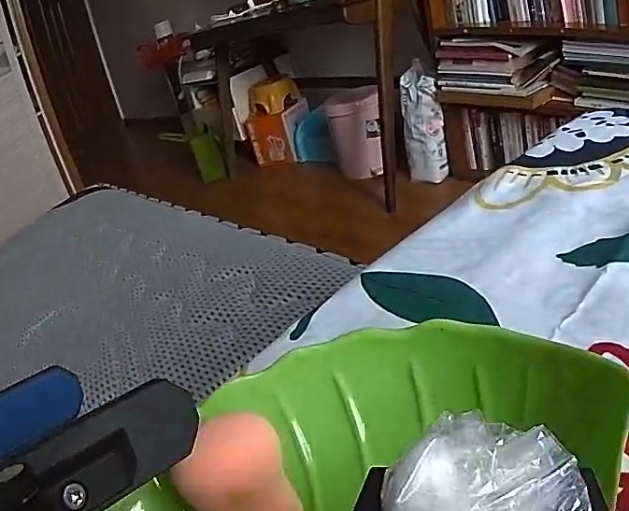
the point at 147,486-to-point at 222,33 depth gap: 2.23 m
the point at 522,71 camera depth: 1.63 m
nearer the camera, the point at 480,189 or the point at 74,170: The point at 480,189
